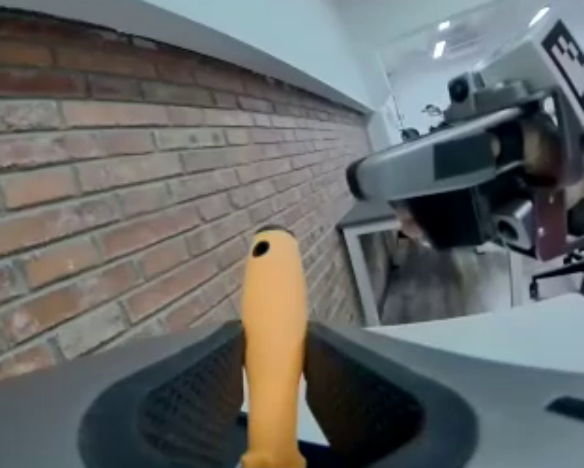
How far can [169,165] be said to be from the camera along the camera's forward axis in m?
0.559

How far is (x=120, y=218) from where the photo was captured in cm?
44.7

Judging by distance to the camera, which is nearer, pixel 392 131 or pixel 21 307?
pixel 21 307

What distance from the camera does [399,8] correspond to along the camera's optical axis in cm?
231.3

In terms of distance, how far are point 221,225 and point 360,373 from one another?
0.627 metres

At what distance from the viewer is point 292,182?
41.75 inches

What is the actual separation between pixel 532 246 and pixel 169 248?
54.8 centimetres

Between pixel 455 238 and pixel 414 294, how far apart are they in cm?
200.3

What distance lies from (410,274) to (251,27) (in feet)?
7.046

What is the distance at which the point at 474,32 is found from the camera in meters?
4.356

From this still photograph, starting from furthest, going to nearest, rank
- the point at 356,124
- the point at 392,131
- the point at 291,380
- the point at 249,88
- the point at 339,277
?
1. the point at 392,131
2. the point at 356,124
3. the point at 339,277
4. the point at 249,88
5. the point at 291,380

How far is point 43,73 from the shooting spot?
12.68 inches

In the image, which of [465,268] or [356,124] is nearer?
[465,268]

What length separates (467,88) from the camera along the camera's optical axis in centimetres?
17.3

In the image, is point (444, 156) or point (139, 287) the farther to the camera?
point (139, 287)

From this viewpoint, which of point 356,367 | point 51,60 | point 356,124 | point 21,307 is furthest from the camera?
point 356,124

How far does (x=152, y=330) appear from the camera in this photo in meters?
0.472

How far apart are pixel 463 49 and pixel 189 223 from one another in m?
6.727

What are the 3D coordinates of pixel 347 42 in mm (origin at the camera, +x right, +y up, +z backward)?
(565, 1831, -2324)

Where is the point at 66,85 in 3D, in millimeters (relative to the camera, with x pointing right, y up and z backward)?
(-392, 246, -359)

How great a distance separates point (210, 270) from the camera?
624mm

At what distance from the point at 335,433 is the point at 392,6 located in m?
3.474

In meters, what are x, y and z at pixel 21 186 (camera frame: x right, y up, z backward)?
(-0.386, 0.054, -0.301)
